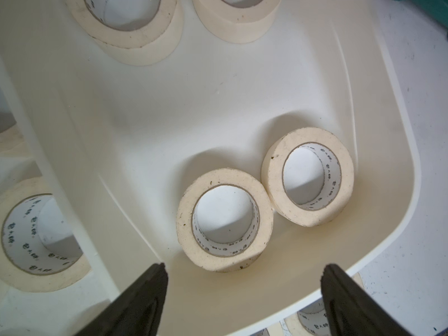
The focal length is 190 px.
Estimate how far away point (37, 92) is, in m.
0.16
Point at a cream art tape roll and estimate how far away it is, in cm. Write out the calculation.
Location: (239, 23)
Edges: (201, 21), (273, 21)
Apparent span = 273 − 201 = 72 px
True span ≈ 9.2 cm
Depth = focal length × true span / apparent span = 190 × 9.2 / 72 = 24.3 cm
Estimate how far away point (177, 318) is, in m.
0.18
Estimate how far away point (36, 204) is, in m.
0.21
